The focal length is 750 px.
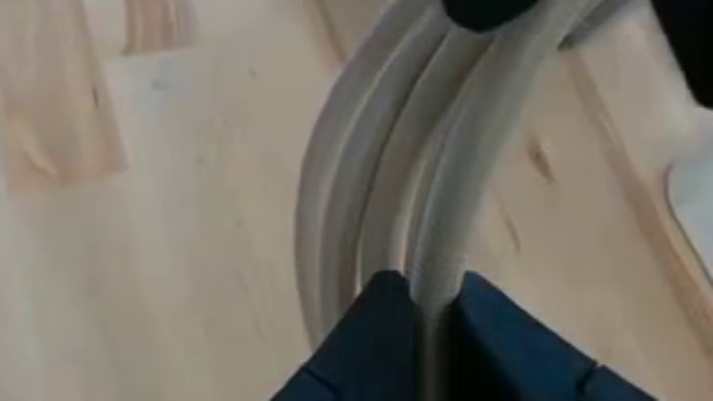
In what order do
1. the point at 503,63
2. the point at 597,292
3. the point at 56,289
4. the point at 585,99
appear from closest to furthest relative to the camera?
1. the point at 503,63
2. the point at 56,289
3. the point at 597,292
4. the point at 585,99

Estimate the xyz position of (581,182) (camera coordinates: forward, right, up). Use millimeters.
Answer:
(337, 102, 8)

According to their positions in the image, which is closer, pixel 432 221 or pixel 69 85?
pixel 432 221

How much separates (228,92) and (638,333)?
0.655 feet

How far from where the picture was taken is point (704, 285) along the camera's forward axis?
33.3 centimetres

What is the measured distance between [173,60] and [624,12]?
0.23 metres

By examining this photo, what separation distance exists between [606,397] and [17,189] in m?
0.25

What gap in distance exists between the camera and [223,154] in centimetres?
29.6

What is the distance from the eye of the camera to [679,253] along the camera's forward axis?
336mm

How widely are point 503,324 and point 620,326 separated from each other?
24.7cm

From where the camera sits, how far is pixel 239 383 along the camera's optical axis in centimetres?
26.6

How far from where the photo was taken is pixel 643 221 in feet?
1.11

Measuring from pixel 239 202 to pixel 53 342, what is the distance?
82 mm

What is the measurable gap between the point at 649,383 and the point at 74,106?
256 millimetres

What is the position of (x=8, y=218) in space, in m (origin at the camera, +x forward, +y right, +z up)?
(0.266, -0.123, -0.006)

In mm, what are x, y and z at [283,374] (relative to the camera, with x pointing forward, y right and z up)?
(271, -26, -63)

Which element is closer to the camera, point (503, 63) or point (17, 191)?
point (503, 63)

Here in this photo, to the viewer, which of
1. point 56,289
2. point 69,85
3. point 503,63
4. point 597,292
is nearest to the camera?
point 503,63

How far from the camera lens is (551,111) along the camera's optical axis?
1.140 feet

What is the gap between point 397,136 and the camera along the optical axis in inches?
4.02

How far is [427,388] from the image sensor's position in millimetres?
97

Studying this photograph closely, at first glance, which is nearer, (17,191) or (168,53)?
(17,191)

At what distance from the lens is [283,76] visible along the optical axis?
316 mm
